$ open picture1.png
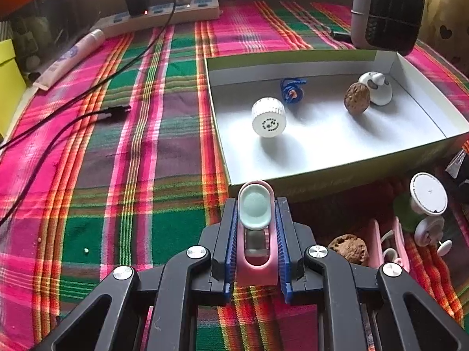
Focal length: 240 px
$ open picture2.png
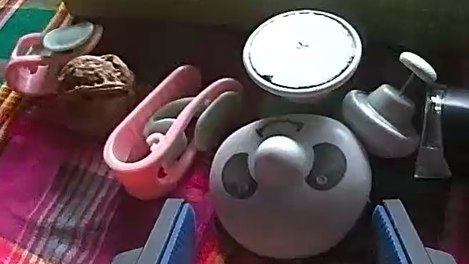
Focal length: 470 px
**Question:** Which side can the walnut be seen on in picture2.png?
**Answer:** left

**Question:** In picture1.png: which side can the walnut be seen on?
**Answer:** right

